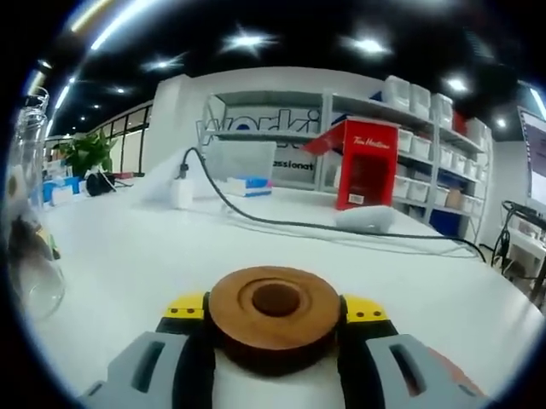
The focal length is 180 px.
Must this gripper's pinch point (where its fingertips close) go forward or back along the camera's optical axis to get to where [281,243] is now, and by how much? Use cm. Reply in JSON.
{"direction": "forward", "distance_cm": 12.0}

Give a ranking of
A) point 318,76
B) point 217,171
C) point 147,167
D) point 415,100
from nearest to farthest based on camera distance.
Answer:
point 217,171 < point 415,100 < point 318,76 < point 147,167

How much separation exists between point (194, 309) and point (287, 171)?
2.573m

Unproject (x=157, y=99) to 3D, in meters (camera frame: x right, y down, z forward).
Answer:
(-2.335, -2.097, 2.316)

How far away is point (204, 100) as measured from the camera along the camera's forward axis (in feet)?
8.072

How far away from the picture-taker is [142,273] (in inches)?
4.92

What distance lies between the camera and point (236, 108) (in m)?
2.415

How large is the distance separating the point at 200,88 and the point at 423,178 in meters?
4.052

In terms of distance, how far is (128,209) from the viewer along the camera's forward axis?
0.308 m

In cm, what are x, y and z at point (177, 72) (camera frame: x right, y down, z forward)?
(-185.8, -249.1, 211.8)

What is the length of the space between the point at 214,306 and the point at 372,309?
0.277ft

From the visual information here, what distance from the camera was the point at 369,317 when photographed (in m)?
0.072

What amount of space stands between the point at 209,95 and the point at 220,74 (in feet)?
3.434

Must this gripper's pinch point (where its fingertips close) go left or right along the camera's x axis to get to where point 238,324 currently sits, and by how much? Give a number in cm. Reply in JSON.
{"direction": "left", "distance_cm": 3.2}

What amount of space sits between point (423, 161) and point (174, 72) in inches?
164.19

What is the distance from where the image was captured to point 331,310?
0.083 metres

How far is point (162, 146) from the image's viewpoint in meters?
2.487

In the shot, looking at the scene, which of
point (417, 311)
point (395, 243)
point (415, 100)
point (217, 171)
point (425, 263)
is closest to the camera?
point (417, 311)

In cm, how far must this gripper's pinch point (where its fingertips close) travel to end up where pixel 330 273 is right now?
6.4

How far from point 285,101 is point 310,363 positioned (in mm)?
2588

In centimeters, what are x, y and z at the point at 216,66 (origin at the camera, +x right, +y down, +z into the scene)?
(-110.2, -245.0, 218.3)

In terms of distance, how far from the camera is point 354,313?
77mm

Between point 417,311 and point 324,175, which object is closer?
point 417,311

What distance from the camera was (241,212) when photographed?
31.4cm

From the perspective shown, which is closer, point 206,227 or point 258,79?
point 206,227

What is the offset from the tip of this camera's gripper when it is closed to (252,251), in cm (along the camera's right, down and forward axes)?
(-4.6, -0.5, 8.5)
